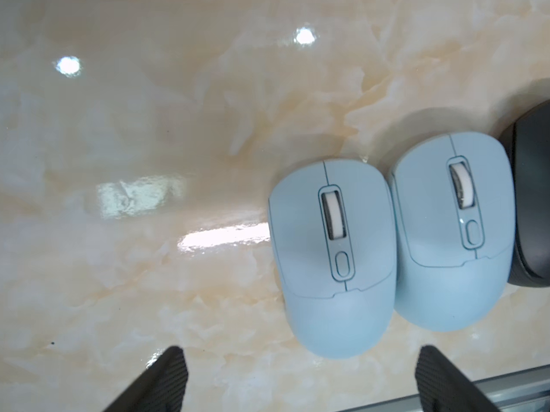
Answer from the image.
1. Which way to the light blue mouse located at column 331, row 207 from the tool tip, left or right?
right
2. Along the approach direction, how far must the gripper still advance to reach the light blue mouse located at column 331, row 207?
~0.050 m
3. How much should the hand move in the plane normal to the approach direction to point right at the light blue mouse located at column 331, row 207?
0.012 m to the right; 0.028 m up
